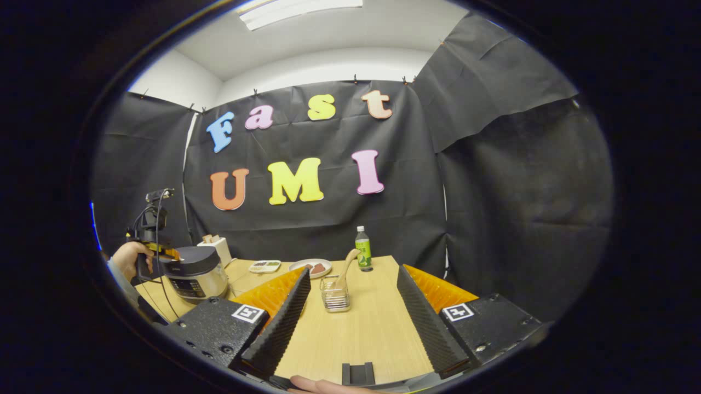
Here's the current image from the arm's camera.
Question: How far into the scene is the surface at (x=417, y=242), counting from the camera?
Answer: 40.4 in.

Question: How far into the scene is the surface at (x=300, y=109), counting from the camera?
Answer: 41.3 in.

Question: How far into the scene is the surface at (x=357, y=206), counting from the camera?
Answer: 41.7 in.

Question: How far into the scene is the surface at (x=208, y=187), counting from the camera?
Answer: 37.8 in.

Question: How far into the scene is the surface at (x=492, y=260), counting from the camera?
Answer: 24.1 in.

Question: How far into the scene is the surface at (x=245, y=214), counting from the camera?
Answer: 40.1 in.

